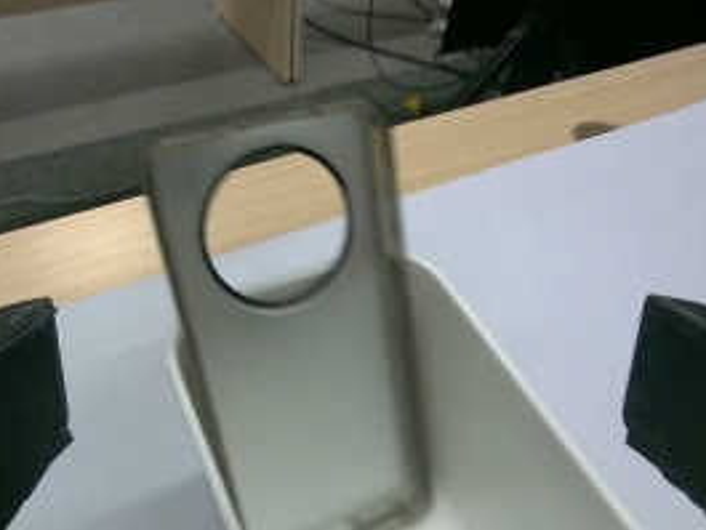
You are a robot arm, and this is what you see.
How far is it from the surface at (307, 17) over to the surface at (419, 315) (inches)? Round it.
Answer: That's roughly 80 in.
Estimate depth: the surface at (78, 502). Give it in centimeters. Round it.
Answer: 23 cm.
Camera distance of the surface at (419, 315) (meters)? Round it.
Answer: 0.21 m or so.
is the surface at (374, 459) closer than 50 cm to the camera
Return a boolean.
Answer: True
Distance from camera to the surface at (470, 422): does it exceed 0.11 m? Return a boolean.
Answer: True
